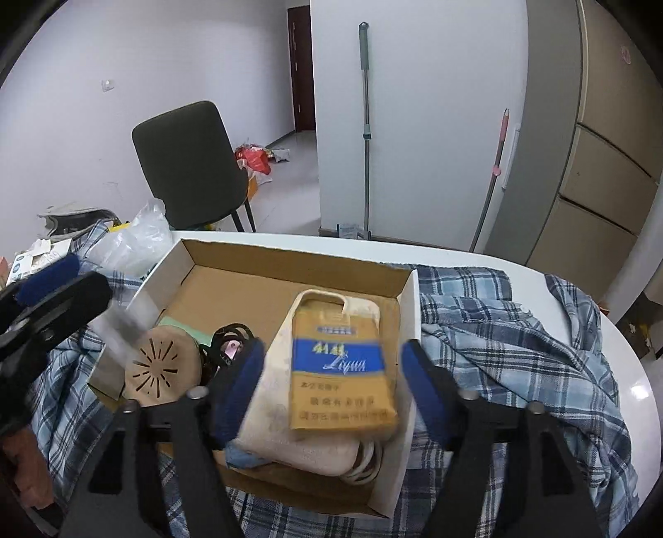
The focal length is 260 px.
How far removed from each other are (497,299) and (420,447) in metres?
0.18

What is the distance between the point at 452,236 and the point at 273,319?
4.201ft

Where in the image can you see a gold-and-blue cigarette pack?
(342, 372)

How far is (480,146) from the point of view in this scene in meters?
0.89

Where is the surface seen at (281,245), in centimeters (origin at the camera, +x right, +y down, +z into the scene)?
(-5.9, -3.8, 30.4)

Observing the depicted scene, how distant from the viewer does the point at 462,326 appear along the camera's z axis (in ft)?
0.67

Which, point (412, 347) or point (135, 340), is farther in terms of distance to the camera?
point (135, 340)

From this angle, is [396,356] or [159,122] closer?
[396,356]

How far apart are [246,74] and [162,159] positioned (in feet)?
7.39

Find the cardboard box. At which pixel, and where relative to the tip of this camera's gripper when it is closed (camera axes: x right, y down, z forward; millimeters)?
[290, 286], offset (-39, -27, 111)

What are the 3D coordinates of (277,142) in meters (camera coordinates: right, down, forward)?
(-0.736, -1.856, 3.144)

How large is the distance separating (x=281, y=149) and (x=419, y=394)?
3.33 metres

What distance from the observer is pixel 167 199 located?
2.727 feet

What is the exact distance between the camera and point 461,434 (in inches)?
2.18

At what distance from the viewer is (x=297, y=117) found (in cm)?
338.3

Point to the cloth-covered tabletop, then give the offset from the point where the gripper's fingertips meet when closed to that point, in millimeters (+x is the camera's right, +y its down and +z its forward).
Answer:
(539, 282), offset (276, -29, 123)

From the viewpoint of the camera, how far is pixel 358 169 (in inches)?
45.38

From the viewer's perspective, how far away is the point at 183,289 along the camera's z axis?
241 mm

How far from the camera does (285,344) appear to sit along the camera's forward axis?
0.560 feet

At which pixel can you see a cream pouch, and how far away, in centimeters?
(266, 414), 12.6 centimeters

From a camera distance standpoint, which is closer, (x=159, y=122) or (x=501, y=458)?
(x=501, y=458)

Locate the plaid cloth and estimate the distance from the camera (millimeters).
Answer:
[496, 352], 167 millimeters
